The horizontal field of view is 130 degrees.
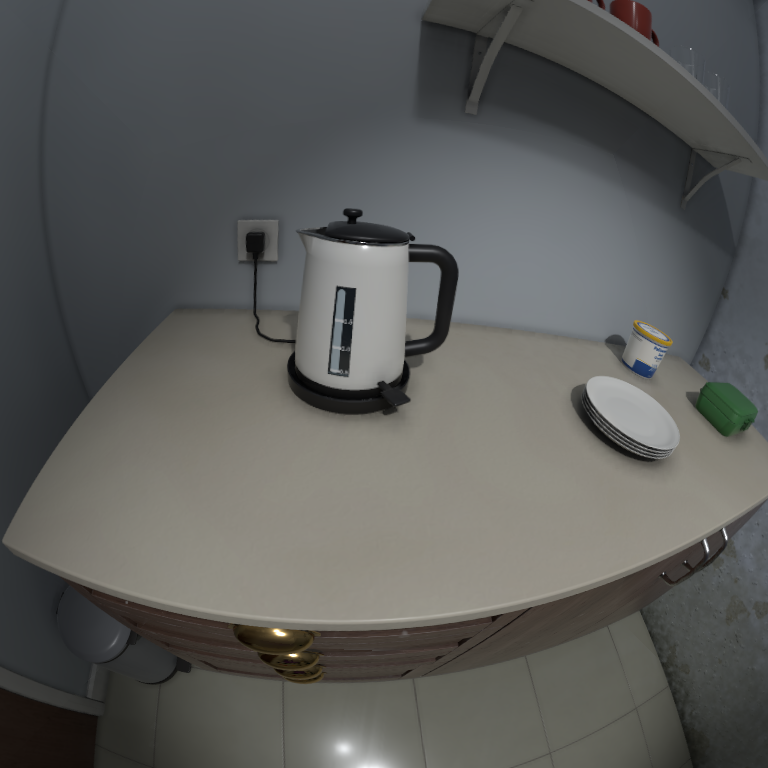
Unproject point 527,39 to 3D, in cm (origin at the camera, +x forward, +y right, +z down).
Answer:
(35.0, 26.4, -63.4)

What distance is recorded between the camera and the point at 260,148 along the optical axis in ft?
1.626

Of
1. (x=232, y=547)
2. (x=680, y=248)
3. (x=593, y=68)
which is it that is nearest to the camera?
(x=232, y=547)

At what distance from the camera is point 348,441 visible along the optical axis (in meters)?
0.394

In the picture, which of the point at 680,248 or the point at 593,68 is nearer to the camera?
the point at 593,68

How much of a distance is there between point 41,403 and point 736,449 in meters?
1.661

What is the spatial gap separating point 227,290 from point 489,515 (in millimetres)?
644

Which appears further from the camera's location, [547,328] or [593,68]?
[547,328]

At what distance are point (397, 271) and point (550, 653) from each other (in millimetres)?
1315

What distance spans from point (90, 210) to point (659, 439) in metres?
1.201

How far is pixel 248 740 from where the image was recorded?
1.722ft

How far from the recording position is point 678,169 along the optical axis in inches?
20.53

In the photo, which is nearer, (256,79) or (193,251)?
(256,79)

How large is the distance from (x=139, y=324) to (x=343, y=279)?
0.620 meters

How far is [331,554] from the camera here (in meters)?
0.271

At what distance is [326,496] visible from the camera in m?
0.324

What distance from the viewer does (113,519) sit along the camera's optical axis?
244mm

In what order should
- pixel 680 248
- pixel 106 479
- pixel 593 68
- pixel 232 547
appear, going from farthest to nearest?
pixel 680 248, pixel 593 68, pixel 106 479, pixel 232 547

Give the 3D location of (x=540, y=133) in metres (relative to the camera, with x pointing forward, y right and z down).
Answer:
(0.508, 0.319, -0.510)

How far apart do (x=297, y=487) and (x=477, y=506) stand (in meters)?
0.189

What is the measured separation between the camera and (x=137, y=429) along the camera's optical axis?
13.74 inches

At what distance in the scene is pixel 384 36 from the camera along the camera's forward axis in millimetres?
386

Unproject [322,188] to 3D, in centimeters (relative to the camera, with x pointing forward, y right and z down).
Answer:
(55.8, -11.5, -36.7)
